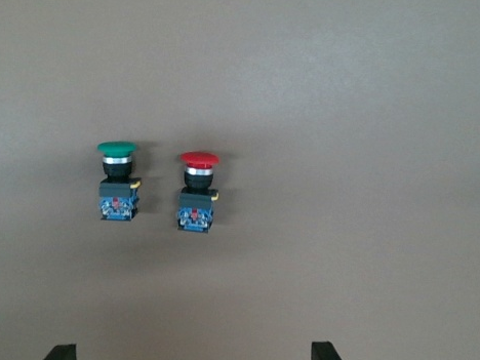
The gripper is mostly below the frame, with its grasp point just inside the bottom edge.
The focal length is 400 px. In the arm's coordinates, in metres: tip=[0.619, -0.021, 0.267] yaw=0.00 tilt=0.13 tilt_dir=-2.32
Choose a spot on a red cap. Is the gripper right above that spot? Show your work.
Red cap: at (199, 160)
Spot straight below the gripper: (230, 207)
Error right in the picture ≈ -0.029 m
Error up in the picture ≈ 0.055 m
Picture right, in the arm's axes = (cos(yaw), sin(yaw)) = (cos(0.00), sin(0.00)) = (1.000, 0.000)
Picture up, in the arm's axes = (-sin(yaw), cos(yaw)) = (0.000, 1.000)
Move = error right × picture right + error up × picture up = -0.029 × (1.000, 0.000) + 0.055 × (0.000, 1.000) = (-0.029, 0.055) m
Goal = tip + move = (0.619, -0.021) + (-0.029, 0.055) = (0.590, 0.034) m
Length of the move = √((-0.029)² + 0.055²) = 0.062 m
Lined up (within 0.02 m)? 0.062 ≥ 0.02, so no
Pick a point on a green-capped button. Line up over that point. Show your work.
Green-capped button: at (112, 148)
Spot straight below the gripper: (230, 207)
Error right in the picture ≈ -0.115 m
Error up in the picture ≈ 0.068 m
Picture right, in the arm's axes = (cos(yaw), sin(yaw)) = (cos(0.00), sin(0.00)) = (1.000, 0.000)
Picture up, in the arm's axes = (-sin(yaw), cos(yaw)) = (0.000, 1.000)
Move = error right × picture right + error up × picture up = -0.115 × (1.000, 0.000) + 0.068 × (0.000, 1.000) = (-0.115, 0.068) m
Goal = tip + move = (0.619, -0.021) + (-0.115, 0.068) = (0.504, 0.047) m
Length of the move = √((-0.115)² + 0.068²) = 0.134 m
Already lined up (within 0.02 m)? 0.134 ≥ 0.02, so no
